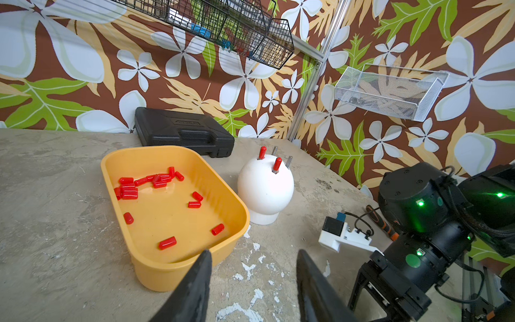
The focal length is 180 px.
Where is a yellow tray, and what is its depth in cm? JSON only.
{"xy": [163, 216], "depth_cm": 30.6}
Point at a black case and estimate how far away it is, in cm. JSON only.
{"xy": [163, 128], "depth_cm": 44.3}
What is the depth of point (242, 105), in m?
0.729
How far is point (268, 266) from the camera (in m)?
0.297
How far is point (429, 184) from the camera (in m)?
0.215
